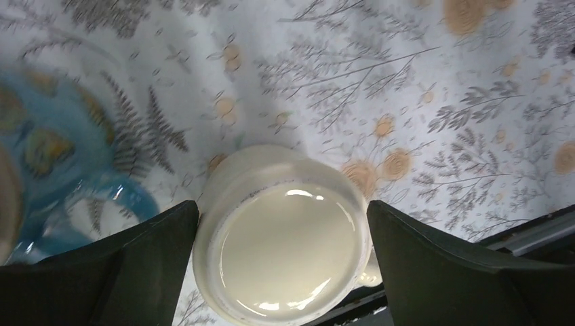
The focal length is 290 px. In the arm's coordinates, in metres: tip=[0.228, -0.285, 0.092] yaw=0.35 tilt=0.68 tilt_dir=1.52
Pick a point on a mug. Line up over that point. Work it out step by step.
Mug: pixel (282, 256)
Where the gripper would land: (284, 202)
Offset right in the image ≈ -0.003 m
Offset up in the image ≈ -0.028 m
Image right, in the arm's axes = (cos(yaw), sin(yaw)) = (cos(0.35), sin(0.35)) = (0.939, 0.343)
Image up, in the arm's axes = (-sin(yaw), cos(yaw)) = (-0.343, 0.939)
Move = offset right · image right + offset up · image up = -0.003 · (0.939, 0.343) + (-0.028) · (-0.343, 0.939) = (0.007, -0.027) m
New position = tip + move = (0.228, -0.285) + (0.007, -0.027) = (0.235, -0.312) m
Distance to move = √(0.007² + (-0.027)²) = 0.028 m
Lined up to begin with (within 0.02 m)? 0.028 ≥ 0.02, so no
